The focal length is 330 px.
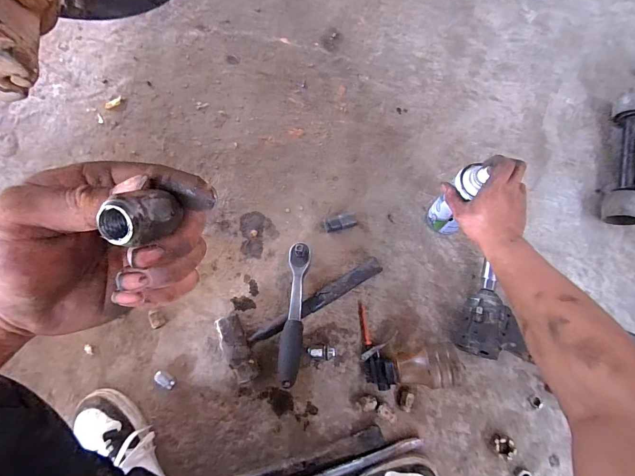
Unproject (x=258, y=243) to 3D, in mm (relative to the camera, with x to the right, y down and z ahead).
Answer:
(-110, 10, 620)

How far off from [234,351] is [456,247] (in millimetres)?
448

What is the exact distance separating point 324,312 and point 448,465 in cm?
33.3

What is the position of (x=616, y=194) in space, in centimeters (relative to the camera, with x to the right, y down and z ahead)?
(57.8, -8.4, 63.5)

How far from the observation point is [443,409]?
57.8 centimetres

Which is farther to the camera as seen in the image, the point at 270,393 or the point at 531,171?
the point at 531,171

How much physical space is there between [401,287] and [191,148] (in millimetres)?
490

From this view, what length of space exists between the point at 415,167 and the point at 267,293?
381 millimetres

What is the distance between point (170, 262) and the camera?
0.536 feet

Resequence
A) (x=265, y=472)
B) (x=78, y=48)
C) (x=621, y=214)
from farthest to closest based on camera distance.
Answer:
1. (x=78, y=48)
2. (x=621, y=214)
3. (x=265, y=472)

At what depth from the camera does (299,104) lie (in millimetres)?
679

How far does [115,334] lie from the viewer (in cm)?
58.3

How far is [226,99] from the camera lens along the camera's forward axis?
676 millimetres

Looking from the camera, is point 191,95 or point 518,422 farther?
point 191,95

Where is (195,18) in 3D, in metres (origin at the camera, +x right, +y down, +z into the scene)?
(-0.260, -0.468, 0.701)

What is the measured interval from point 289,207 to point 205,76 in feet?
1.091

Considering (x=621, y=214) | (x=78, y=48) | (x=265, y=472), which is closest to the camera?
(x=265, y=472)

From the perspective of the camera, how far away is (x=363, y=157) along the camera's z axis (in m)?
0.662

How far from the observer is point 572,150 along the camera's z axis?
68.7cm

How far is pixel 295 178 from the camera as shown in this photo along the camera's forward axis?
2.128ft

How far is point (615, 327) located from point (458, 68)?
604 mm

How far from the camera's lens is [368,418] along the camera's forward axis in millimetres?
559
